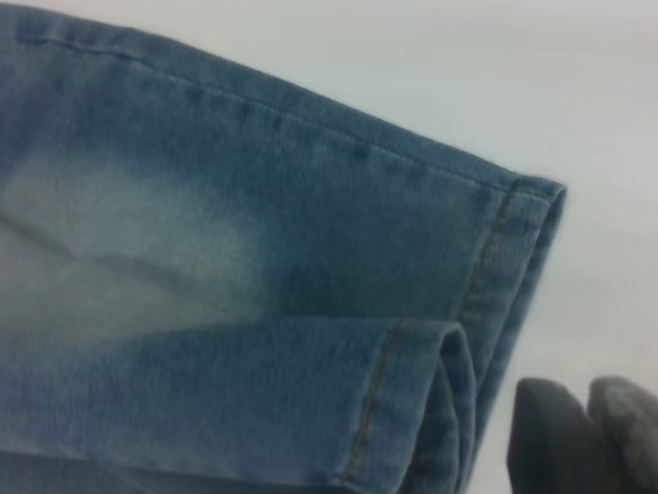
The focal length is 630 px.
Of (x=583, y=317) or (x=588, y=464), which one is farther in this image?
(x=583, y=317)

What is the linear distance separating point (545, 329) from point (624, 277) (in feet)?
0.106

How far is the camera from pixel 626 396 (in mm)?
113

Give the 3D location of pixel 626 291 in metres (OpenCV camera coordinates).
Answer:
(0.104, 0.015, 0.223)

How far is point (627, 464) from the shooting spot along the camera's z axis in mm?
112

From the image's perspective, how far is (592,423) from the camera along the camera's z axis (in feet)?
0.402

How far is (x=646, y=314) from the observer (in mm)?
218

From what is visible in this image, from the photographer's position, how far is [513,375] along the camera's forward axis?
0.712 ft

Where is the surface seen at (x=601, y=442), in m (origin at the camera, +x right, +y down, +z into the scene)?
(0.050, 0.036, 0.117)

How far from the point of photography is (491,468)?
8.46 inches

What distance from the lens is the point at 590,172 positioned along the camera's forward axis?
244 mm

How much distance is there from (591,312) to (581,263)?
0.019m

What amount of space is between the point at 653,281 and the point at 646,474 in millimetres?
132

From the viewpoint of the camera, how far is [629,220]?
232 mm

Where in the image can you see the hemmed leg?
[307, 258]
